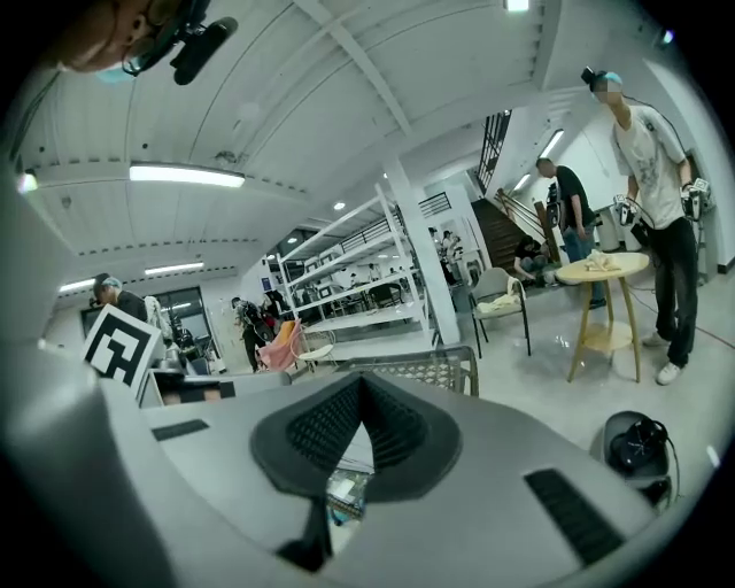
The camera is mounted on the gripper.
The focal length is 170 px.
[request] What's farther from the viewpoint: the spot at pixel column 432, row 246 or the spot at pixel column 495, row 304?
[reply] the spot at pixel column 432, row 246
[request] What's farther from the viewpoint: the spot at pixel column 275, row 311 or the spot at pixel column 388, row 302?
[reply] the spot at pixel column 275, row 311
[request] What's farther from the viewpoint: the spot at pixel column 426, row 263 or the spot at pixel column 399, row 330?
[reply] the spot at pixel column 399, row 330
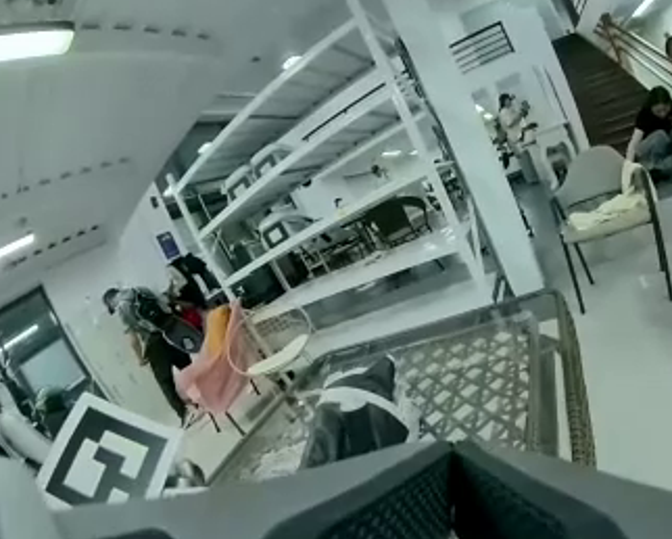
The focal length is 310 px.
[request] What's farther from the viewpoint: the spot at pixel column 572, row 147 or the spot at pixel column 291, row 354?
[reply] the spot at pixel column 572, row 147
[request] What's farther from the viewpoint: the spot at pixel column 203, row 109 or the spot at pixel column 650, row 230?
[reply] the spot at pixel column 203, row 109
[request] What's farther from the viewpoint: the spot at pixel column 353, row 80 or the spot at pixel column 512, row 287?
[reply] the spot at pixel column 353, row 80
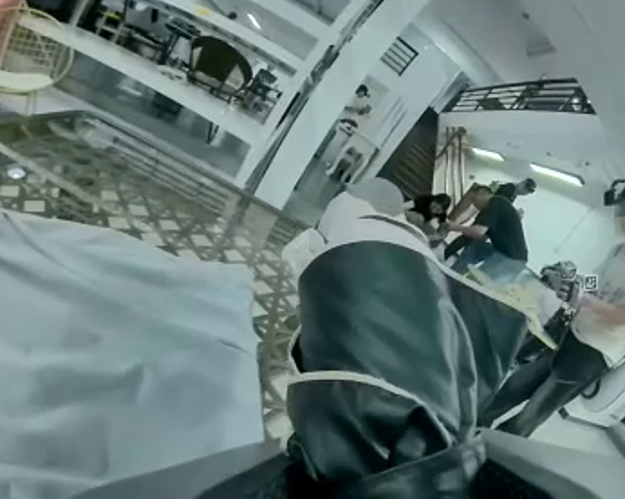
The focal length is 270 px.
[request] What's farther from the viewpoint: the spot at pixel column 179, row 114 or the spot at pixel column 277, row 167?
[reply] the spot at pixel column 179, row 114
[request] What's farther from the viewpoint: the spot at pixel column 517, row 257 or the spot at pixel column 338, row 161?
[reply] the spot at pixel column 338, row 161
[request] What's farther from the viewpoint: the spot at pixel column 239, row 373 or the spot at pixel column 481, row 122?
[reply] the spot at pixel column 481, row 122
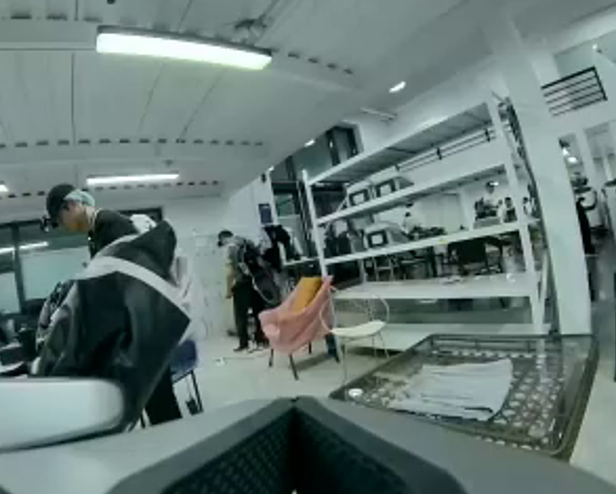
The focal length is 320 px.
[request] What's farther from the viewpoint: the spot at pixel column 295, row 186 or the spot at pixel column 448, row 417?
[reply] the spot at pixel column 295, row 186
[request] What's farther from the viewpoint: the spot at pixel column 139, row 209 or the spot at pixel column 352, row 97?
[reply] the spot at pixel column 139, row 209
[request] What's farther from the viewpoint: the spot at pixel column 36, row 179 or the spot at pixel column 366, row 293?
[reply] the spot at pixel column 36, row 179
